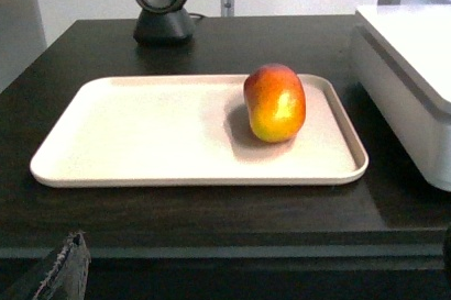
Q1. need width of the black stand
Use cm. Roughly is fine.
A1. 5 centimetres.

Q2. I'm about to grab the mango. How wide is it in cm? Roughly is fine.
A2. 6 centimetres.

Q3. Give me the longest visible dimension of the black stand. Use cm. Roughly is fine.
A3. 9 centimetres.

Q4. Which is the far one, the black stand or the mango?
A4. The black stand.

